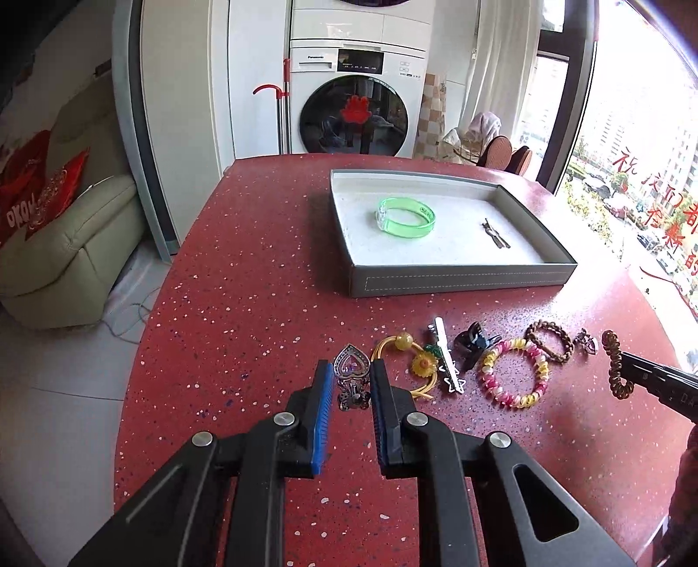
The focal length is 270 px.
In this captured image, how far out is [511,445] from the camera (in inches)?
2.24

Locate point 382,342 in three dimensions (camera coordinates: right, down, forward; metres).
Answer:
(0.023, 0.033, 0.197)

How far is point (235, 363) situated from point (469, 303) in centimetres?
21.2

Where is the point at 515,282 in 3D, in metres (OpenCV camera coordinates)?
(0.176, -0.017, 0.252)

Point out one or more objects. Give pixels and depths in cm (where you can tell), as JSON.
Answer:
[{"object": "silver heart-shaped clip", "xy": [350, 374], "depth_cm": 12.2}, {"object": "flower", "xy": [415, 360], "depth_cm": 19.1}, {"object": "silver bar clip", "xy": [447, 356], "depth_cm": 19.2}, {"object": "grey tray", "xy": [463, 275], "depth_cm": 23.0}, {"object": "small metal pin", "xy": [495, 233], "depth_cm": 32.1}, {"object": "green bangle", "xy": [406, 217]}]

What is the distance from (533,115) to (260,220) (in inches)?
62.74

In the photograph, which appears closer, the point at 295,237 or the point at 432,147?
the point at 295,237

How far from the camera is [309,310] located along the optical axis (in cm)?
22.4

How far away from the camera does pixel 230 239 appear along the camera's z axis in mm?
289

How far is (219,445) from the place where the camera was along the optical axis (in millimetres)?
64

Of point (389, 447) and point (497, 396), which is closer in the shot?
point (389, 447)

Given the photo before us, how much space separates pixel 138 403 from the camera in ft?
0.489

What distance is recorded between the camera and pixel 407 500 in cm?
12.8

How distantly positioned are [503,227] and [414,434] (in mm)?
371

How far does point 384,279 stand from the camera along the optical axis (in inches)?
8.70

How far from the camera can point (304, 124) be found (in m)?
1.005

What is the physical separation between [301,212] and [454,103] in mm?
1344

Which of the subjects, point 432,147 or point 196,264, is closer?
point 196,264
